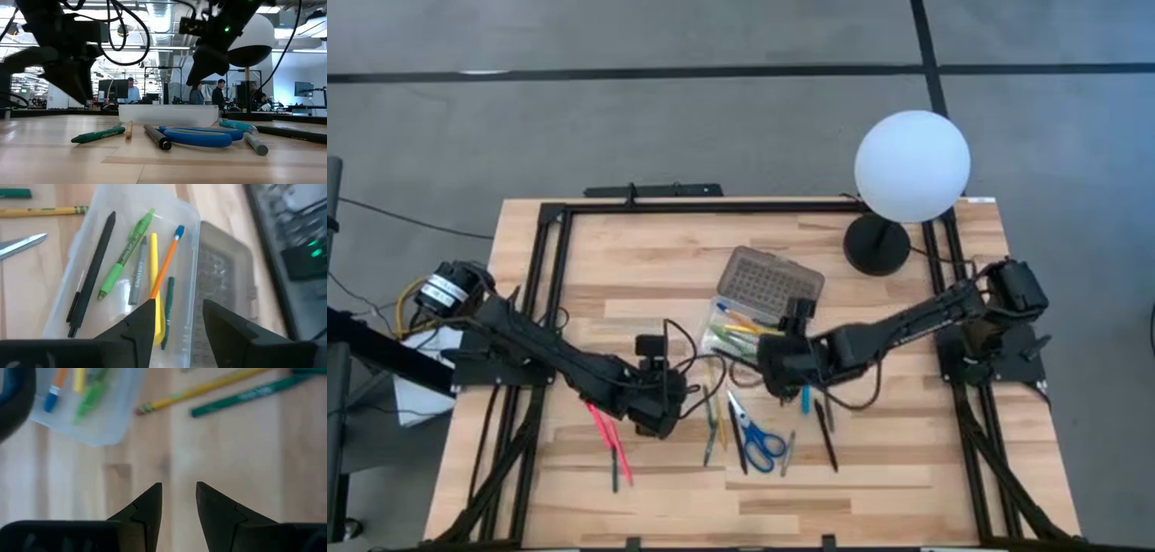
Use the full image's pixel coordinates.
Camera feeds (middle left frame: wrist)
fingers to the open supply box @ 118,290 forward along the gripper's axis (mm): 73
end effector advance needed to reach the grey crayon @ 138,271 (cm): 9.2
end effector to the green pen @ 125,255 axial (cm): 8.8
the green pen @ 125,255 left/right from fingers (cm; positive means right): -5.5
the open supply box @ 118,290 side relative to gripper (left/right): left
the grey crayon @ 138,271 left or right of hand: left
